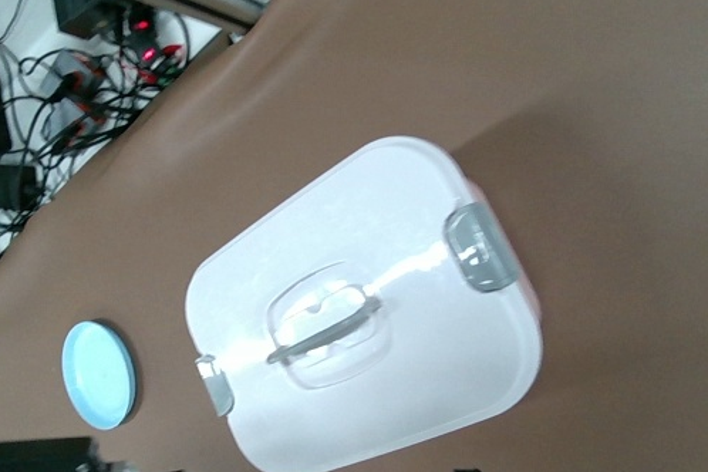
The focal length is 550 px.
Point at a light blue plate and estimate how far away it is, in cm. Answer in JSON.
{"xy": [98, 370], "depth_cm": 91.7}
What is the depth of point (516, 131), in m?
0.528
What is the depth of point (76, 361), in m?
0.949
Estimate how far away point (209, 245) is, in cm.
75.8
